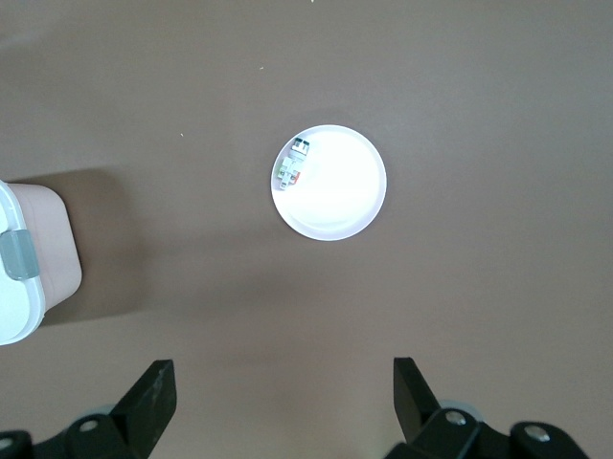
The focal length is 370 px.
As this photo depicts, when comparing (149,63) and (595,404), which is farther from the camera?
(595,404)

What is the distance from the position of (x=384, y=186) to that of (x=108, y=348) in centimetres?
56.1

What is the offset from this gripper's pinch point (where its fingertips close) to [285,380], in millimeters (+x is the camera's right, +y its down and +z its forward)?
(-30, 208, 498)

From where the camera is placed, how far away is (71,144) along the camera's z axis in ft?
1.996

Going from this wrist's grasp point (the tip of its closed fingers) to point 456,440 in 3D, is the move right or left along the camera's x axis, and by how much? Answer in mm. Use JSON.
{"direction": "right", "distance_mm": 49}

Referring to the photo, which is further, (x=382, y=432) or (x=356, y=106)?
(x=382, y=432)

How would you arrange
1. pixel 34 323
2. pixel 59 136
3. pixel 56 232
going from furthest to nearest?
pixel 59 136 > pixel 56 232 > pixel 34 323

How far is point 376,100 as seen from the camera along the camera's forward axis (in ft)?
1.930

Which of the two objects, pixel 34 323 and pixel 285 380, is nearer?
pixel 34 323

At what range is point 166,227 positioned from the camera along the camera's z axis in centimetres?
62.6

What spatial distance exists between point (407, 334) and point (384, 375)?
0.284 ft

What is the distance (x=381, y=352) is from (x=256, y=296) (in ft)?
0.790

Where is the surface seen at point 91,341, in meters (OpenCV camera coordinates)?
(-0.389, 0.199, 0.659)

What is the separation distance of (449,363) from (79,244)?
26.69 inches

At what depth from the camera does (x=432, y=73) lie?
58.0 centimetres

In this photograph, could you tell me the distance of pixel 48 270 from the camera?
53.2cm

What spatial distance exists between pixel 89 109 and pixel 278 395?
58.5 cm

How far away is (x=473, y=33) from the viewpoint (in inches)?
22.45

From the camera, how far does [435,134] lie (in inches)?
23.38

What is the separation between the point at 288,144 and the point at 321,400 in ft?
1.486

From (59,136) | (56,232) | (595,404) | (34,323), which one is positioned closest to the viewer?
(34,323)

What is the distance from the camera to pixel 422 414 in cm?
11.3

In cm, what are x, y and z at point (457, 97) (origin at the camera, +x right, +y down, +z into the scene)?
(23.6, -21.3, 58.5)

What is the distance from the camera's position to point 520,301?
2.073 ft

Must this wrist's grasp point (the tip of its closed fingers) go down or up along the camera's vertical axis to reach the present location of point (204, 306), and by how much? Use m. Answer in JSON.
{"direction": "down", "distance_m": 0.072}

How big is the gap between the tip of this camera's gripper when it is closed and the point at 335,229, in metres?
0.459

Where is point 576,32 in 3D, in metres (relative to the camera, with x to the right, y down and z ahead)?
(0.412, -0.307, 0.567)
